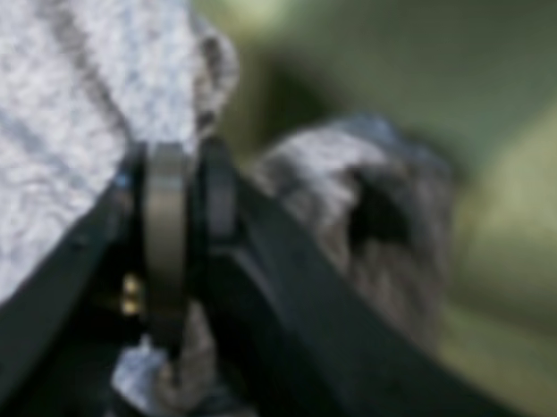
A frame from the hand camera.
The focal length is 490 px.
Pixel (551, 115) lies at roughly 16.4 centimetres from the camera.
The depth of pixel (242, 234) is 8.9 centimetres.
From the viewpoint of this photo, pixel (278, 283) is 7.5 centimetres away.
